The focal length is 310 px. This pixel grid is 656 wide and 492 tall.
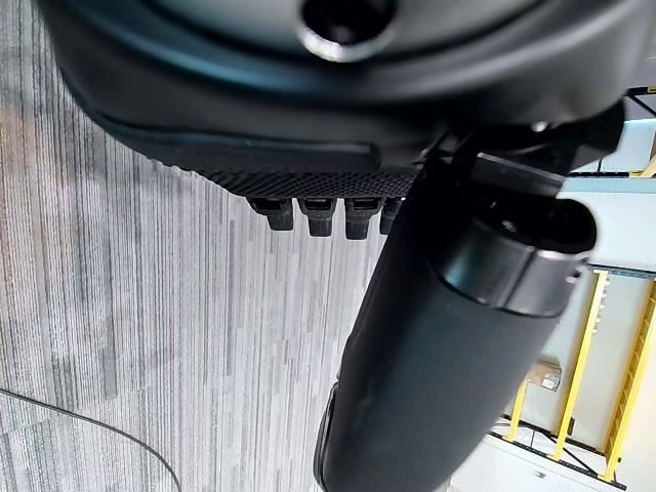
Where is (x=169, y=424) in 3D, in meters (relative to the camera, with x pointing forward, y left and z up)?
(0.756, 0.419, -0.401)

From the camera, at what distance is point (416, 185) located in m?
0.069

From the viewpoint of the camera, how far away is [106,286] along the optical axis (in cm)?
59.9

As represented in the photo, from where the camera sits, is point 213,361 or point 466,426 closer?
point 466,426

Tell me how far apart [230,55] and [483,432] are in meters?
0.092

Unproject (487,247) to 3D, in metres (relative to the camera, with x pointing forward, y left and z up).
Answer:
(0.056, -0.026, 0.002)

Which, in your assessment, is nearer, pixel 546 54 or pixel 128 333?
pixel 546 54

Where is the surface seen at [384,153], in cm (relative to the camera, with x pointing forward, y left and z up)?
(5.7, -0.8, 2.0)

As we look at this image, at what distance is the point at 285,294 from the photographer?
1.013 m

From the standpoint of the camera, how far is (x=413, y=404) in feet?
0.228

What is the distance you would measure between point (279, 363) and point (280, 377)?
0.055 meters

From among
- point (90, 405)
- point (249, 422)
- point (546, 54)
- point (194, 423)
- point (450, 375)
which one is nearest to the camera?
point (546, 54)

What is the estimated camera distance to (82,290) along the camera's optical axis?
57.0cm

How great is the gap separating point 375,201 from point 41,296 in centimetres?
65.3

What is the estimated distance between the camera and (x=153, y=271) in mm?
665

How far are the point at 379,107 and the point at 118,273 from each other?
2.368ft

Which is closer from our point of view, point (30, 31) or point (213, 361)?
point (30, 31)

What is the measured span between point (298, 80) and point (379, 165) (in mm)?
23

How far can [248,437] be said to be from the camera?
0.983m

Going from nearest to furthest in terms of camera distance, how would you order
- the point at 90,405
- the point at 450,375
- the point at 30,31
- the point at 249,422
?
the point at 450,375, the point at 30,31, the point at 90,405, the point at 249,422

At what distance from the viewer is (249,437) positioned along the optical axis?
98.8cm

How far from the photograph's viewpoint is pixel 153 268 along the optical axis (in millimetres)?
664

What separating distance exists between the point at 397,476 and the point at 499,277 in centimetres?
5.8
